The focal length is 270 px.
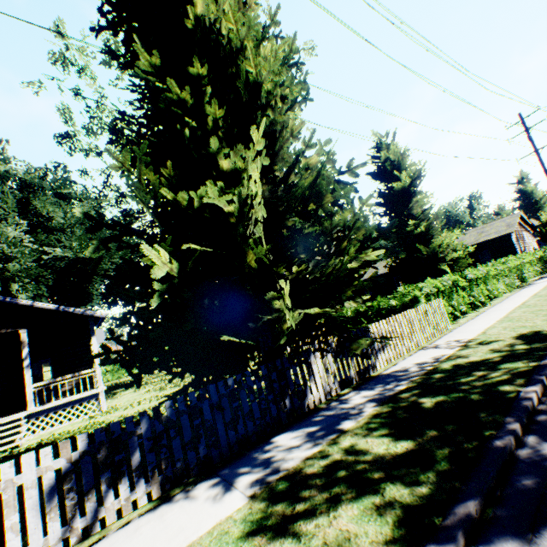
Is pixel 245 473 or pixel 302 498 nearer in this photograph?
pixel 302 498

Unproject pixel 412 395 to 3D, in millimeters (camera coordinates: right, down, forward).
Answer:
(2658, 2331, 5234)

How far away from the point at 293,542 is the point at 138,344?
13.9 ft

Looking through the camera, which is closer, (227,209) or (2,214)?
(227,209)

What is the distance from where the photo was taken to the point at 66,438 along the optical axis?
9.39 m

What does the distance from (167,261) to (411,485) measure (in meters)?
4.20

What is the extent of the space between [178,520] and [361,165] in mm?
7172

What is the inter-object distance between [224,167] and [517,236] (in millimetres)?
35410

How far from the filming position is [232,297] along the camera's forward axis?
5082 mm

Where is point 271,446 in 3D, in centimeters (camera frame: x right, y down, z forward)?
(-4, 294, 465)

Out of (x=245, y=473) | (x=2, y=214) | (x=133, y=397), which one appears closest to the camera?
(x=245, y=473)

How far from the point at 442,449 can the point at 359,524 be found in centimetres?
151

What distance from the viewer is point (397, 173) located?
30406 mm

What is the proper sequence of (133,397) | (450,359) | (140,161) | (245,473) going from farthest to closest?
(133,397) > (450,359) > (140,161) > (245,473)

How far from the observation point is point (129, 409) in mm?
11719

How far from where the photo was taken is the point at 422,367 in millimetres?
6805

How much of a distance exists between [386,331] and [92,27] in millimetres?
11774

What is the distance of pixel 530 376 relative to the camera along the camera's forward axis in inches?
186

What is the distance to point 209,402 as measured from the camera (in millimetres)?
4875

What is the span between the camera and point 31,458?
343 cm

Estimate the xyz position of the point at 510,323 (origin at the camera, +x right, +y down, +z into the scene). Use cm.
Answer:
(772, 163, 891)

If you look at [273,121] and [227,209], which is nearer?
[227,209]

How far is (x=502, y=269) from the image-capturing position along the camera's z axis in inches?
716
